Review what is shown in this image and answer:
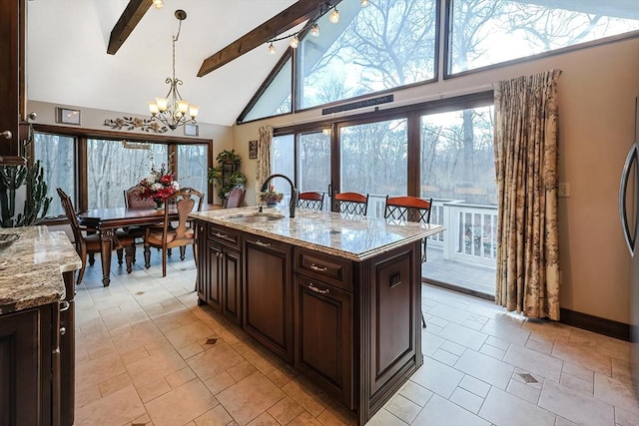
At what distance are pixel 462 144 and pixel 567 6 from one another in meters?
1.44

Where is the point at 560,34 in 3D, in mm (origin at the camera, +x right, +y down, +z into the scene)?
(2182, -1617, 2826)

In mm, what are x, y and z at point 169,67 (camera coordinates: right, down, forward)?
(-2502, -2427, 5199)

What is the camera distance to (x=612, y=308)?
2580 mm

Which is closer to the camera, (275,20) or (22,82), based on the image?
(22,82)

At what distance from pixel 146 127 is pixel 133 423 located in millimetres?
5531

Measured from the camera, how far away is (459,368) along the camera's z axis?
2148 millimetres

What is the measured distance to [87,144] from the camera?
5.42m

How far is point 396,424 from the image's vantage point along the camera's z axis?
166 cm

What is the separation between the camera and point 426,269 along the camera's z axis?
4.15 metres

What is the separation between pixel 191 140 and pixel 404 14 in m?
4.67

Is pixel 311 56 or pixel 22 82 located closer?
pixel 22 82

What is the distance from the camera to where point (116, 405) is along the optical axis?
70.8 inches

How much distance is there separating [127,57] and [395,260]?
204 inches

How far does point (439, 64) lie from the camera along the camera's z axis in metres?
3.61

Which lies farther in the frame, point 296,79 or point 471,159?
point 296,79

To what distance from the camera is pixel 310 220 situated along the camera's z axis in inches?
100

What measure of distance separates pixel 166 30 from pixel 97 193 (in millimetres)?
3085

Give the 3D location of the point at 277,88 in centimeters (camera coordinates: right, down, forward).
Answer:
(-82, -240, 601)

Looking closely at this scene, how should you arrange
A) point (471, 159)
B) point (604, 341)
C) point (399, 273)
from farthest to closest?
point (471, 159) → point (604, 341) → point (399, 273)

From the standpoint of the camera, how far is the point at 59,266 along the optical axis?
125 cm

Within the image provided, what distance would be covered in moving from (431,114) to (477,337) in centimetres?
250

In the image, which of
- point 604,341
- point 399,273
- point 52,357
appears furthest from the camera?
point 604,341
